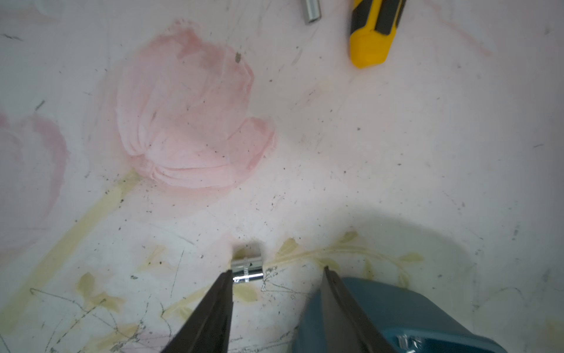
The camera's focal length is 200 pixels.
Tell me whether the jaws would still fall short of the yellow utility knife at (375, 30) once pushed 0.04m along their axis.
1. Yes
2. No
1

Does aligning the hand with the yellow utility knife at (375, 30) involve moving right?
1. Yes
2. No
1

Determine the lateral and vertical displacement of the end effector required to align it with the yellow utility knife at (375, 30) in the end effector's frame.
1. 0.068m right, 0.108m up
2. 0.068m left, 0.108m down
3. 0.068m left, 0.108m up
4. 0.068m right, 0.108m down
1

